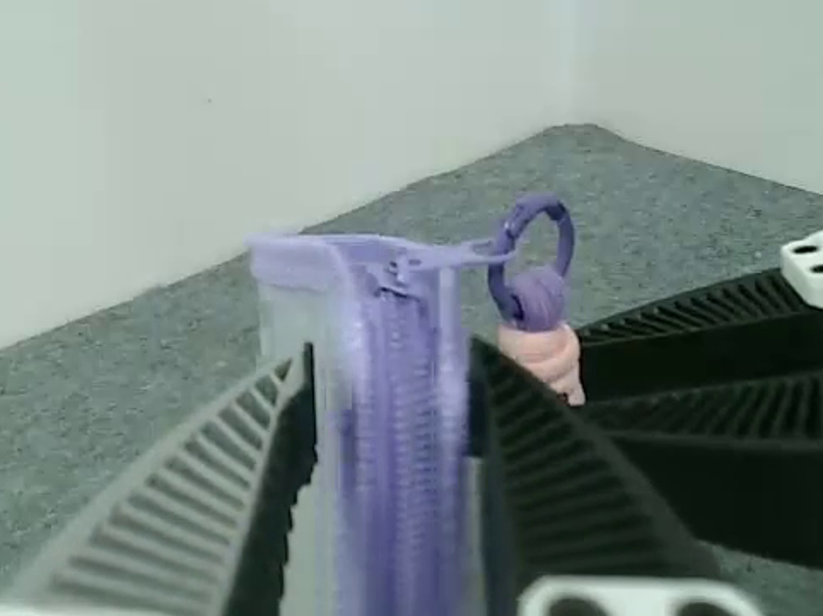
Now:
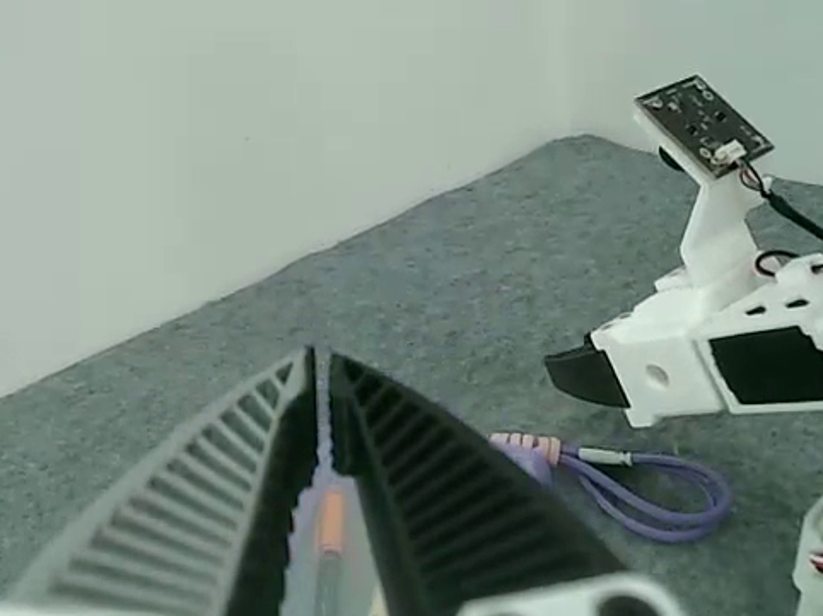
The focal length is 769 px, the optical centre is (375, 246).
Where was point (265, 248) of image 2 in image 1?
[223, 229]
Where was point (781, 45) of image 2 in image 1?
[815, 36]
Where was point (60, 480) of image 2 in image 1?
out of view
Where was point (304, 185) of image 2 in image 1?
[273, 159]
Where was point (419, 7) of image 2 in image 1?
out of view
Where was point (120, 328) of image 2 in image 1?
[44, 315]
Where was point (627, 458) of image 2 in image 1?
hidden
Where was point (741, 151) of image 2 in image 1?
moved
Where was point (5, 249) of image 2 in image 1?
out of view
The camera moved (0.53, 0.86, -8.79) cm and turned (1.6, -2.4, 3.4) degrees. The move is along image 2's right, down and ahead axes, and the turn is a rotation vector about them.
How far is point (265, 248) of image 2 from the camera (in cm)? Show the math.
Match in image 1: (223, 229)
Lens distortion: small
With the camera's turn undone = (223, 229) rotated by (-1.6, 2.4, -3.4) degrees = (256, 259)
Shift in y = 259 - 248 = 11 px
Pixels from centre = 259 - 246 = 13 px
Depth = (focal length * move down - pixels from centre * move ahead) / shift = (769 * 0.86 - 13 * (-8.79)) / 11 = (661.34 - (-114.27)) / 11 = 775.61 / 11 = 70.5 cm
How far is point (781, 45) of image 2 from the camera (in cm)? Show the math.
Match in image 1: (815, 36)
Lens distortion: small
With the camera's turn undone = (815, 36) rotated by (-1.6, 2.4, -3.4) degrees = (842, 27)
Shift in x = 842 - 781 = 61 px
Pixels from centre = 842 - 375 = 467 px
Depth = (focal length * move right - pixels from centre * move ahead) / shift = (769 * 0.53 - 467 * (-8.79)) / 61 = (407.57 - (-4104.93)) / 61 = 4512.5 / 61 = 74.0 cm
